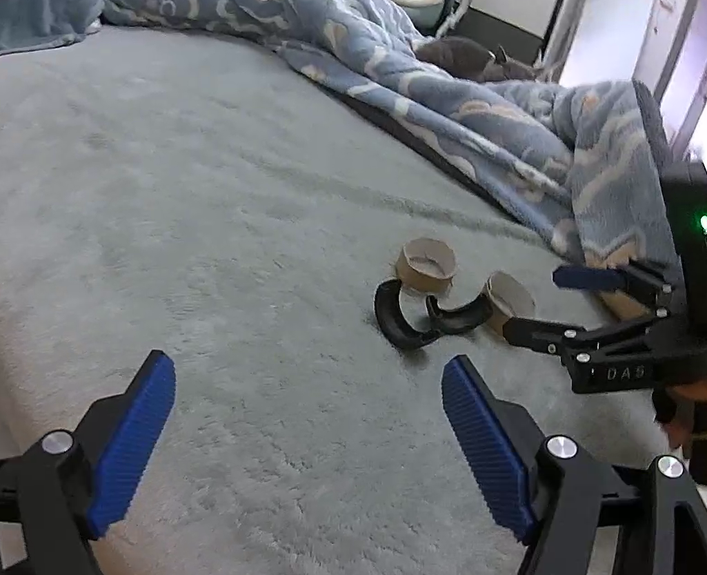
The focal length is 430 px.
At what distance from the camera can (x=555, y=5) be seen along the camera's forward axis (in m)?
1.547

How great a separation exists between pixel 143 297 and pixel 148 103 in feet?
1.092

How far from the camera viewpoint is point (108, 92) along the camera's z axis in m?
0.446

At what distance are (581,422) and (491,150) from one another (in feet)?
1.107

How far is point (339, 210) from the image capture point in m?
0.379

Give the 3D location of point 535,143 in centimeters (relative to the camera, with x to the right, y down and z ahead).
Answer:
(23.0, -17.0, 47.0)

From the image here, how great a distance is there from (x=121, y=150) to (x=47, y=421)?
10.94 inches

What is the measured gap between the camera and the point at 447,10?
174.3cm

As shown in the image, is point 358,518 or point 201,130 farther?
point 201,130

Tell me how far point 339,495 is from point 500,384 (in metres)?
0.140

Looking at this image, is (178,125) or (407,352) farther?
(178,125)

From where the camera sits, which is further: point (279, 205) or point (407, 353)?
point (279, 205)

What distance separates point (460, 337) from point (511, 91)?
0.495 meters

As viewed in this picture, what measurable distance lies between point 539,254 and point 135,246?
0.388 metres

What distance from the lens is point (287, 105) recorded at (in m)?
0.546

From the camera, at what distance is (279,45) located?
762 mm

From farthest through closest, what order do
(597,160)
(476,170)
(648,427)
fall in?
1. (476,170)
2. (597,160)
3. (648,427)

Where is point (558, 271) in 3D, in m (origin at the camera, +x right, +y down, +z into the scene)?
(0.161, -0.009, 0.304)

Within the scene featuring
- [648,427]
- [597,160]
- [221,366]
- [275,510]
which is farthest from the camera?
[597,160]

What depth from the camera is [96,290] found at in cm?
23.9

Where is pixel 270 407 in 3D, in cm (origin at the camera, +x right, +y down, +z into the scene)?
(-4.3, 6.5, 21.9)

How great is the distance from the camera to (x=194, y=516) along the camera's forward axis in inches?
6.68

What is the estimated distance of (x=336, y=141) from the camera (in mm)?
495
